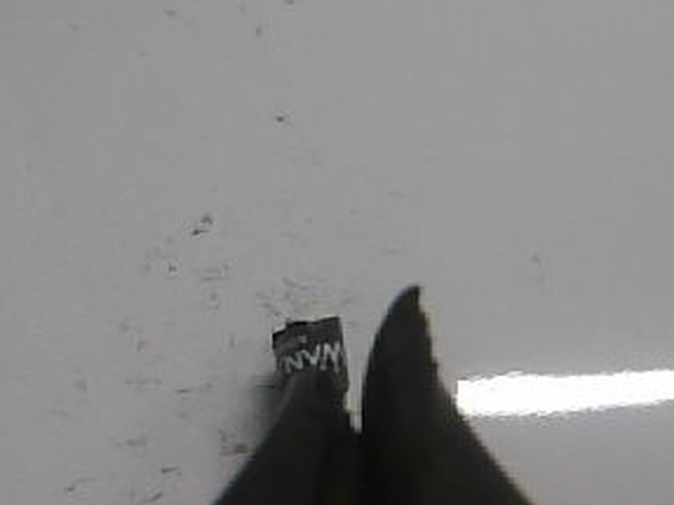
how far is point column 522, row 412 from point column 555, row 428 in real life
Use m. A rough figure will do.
0.01 m
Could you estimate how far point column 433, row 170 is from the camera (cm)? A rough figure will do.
35 cm
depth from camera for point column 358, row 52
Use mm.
358 mm
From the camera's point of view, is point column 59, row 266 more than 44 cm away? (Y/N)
N
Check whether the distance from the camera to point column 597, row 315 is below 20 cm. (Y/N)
N
